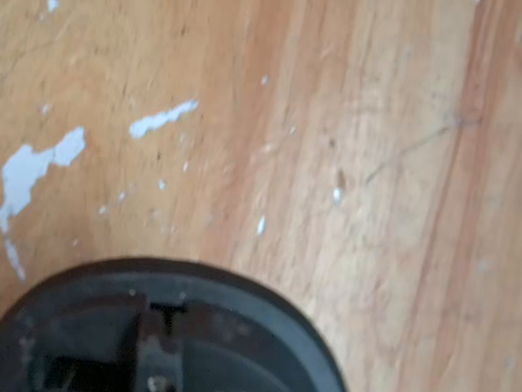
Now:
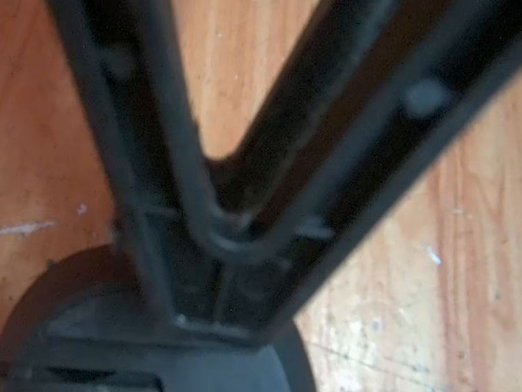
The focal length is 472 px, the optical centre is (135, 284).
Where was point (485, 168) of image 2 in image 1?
out of view
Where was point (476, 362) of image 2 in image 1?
[487, 95]
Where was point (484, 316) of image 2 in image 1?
[506, 55]
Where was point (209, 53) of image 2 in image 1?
out of view
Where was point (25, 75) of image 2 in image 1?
out of view
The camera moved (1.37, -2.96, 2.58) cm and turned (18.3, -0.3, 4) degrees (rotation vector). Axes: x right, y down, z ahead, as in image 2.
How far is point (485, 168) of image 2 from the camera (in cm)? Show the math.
Match in image 1: out of view, so can't triangulate
Depth ≈ 12.9 cm
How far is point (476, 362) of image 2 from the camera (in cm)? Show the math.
Match in image 1: (487, 95)
Lens distortion: small, but non-square pixels can throw off triangulation
Depth ≈ 11.3 cm
